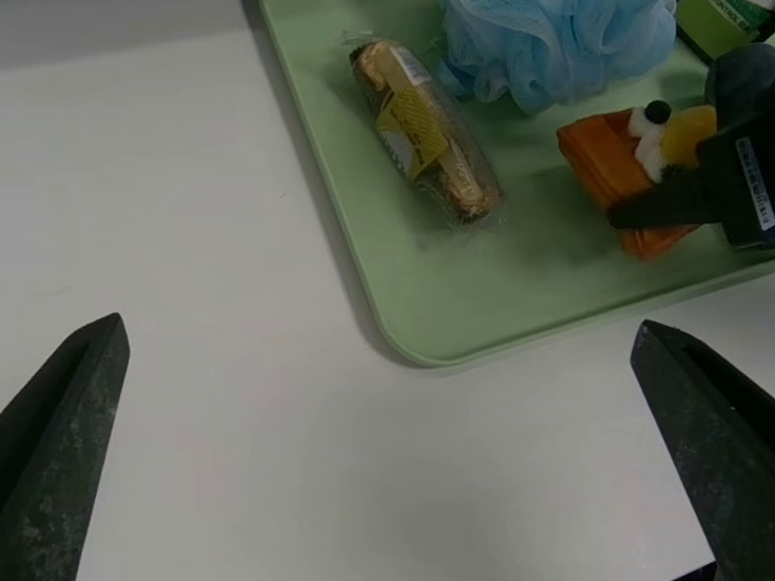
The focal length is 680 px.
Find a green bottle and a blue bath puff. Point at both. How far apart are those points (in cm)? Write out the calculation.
Green bottle: at (721, 11), depth ≈ 42.6 cm
Blue bath puff: at (550, 32), depth ≈ 34.3 cm
Difference in the image plane ≈ 14.6 cm
Depth difference = 42.6 - 34.3 = 8.3 cm
Total distance = √(difference in the image plane² + depth difference²) = √(14.6² + 8.3²) = 16.8 cm
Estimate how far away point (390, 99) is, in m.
0.37
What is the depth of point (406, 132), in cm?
36.8
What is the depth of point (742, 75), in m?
0.40
